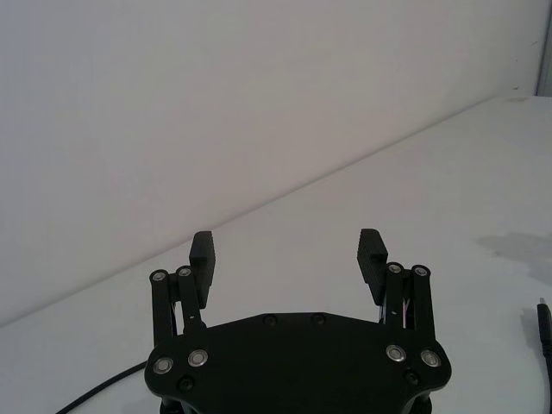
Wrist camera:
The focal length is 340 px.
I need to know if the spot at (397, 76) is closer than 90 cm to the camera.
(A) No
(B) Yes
B
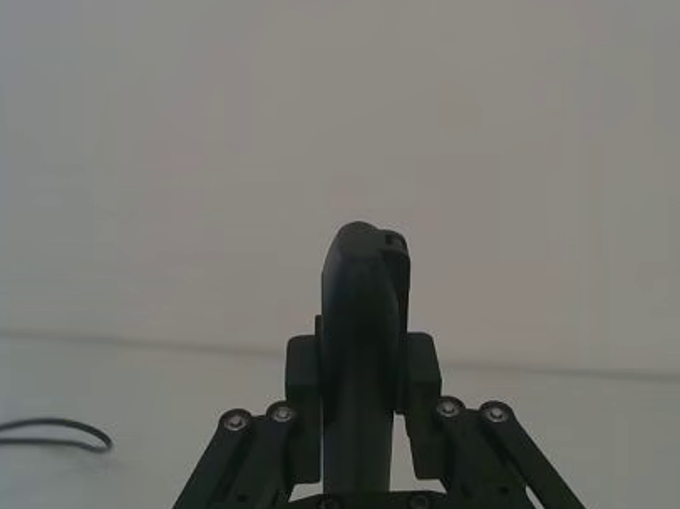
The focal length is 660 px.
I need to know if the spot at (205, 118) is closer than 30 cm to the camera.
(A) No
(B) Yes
A
